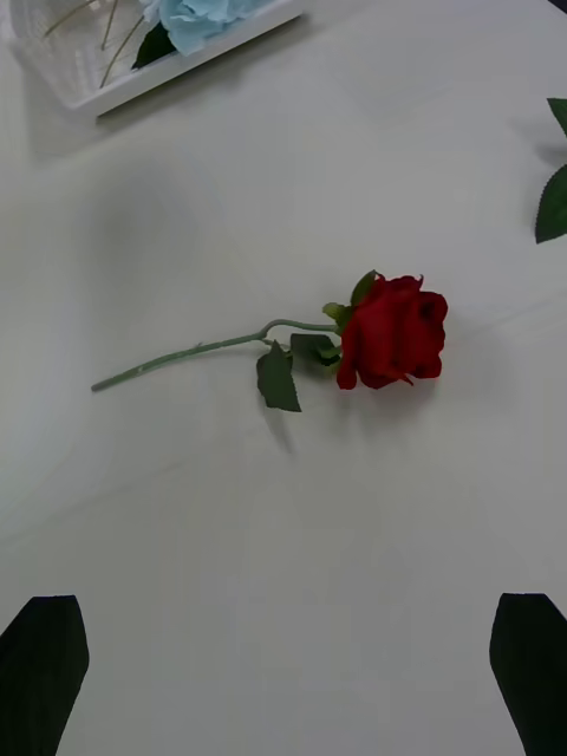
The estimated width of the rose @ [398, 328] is six centimetres.
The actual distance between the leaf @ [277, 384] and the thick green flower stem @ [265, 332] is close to six centimetres.
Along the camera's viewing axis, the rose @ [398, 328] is twenty-nine centimetres out.
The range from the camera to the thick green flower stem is thirty-nine centimetres.
